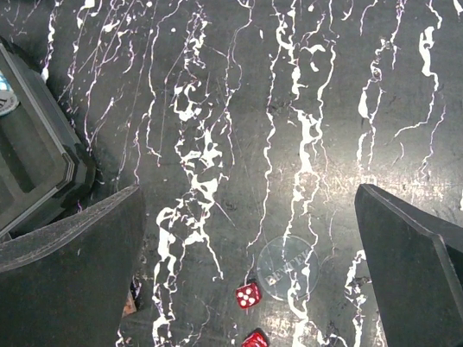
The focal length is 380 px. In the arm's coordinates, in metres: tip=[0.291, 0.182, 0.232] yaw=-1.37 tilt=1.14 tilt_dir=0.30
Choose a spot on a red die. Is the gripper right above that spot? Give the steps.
Red die: at (246, 293)
Spot straight below the gripper: (298, 220)
Gap right in the image ≈ -0.048 m
Gap up in the image ≈ -0.065 m
Image right, in the arm's axes = (cos(yaw), sin(yaw)) = (cos(-1.37), sin(-1.37)) = (0.199, -0.980)
Image up, in the arm's axes = (-sin(yaw), cos(yaw)) = (0.980, 0.199)
Move = gap right × image right + gap up × image up = -0.048 × (0.199, -0.980) + (-0.065) × (0.980, 0.199) = (-0.073, 0.034) m
Goal = tip + move = (0.291, 0.182) + (-0.073, 0.034) = (0.218, 0.216) m
Length of the move = √((-0.073)² + 0.034²) = 0.081 m
Lined up (within 0.02 m)? 0.081 ≥ 0.02, so no
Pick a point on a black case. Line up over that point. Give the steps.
Black case: at (7, 169)
Spot straight below the gripper: (298, 220)
Gap right in the image ≈ -0.279 m
Gap up in the image ≈ 0.049 m
Image right, in the arm's axes = (cos(yaw), sin(yaw)) = (cos(-1.37), sin(-1.37)) = (0.199, -0.980)
Image up, in the arm's axes = (-sin(yaw), cos(yaw)) = (0.980, 0.199)
Move = gap right × image right + gap up × image up = -0.279 × (0.199, -0.980) + 0.049 × (0.980, 0.199) = (-0.008, 0.283) m
Goal = tip + move = (0.291, 0.182) + (-0.008, 0.283) = (0.283, 0.465) m
Length of the move = √((-0.008)² + 0.283²) = 0.283 m
Already lined up (within 0.02 m)? 0.283 ≥ 0.02, so no
